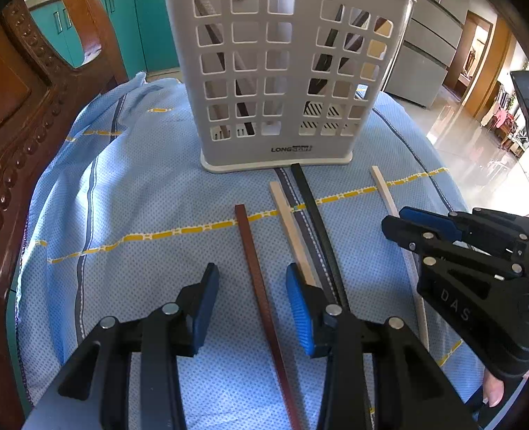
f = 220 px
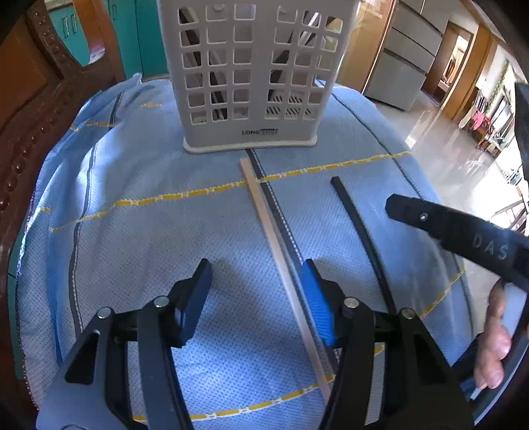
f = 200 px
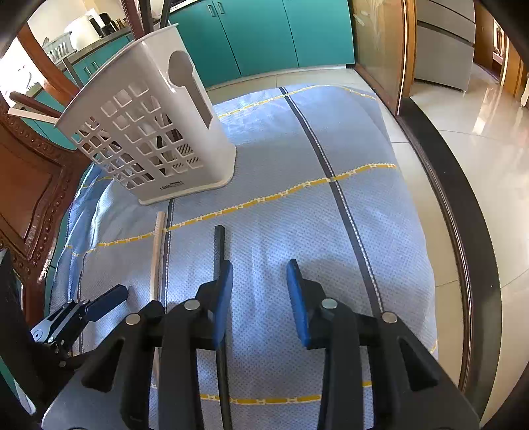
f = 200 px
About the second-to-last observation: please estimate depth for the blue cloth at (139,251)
~124 mm.
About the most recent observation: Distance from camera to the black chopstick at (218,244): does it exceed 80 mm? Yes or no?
Yes.
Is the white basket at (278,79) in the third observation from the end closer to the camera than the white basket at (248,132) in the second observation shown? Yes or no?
Yes.
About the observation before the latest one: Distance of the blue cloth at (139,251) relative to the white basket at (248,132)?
~136 mm.
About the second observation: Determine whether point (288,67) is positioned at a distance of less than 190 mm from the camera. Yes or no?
Yes.
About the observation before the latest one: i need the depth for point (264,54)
~111 mm.
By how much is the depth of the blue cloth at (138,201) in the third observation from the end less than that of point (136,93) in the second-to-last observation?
77 mm.
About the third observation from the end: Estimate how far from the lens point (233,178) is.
~166 mm.
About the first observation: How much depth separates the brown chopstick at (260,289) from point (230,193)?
~35 mm.
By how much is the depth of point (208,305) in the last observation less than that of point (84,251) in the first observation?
38 mm.
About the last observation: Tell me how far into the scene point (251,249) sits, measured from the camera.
~160 mm.
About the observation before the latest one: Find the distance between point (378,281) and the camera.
~129 mm.
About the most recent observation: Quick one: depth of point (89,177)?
~263 mm.
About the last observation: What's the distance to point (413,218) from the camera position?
~131 mm.
